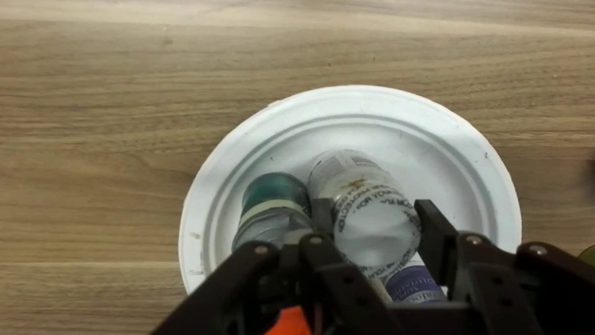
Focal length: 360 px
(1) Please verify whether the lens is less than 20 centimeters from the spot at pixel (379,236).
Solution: yes
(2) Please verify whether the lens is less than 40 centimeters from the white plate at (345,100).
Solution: yes
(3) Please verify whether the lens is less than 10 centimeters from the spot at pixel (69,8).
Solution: no
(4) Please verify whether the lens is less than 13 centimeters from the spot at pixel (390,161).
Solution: no
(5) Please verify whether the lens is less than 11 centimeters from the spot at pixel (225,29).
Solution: no
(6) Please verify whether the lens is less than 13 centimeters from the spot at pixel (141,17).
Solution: no
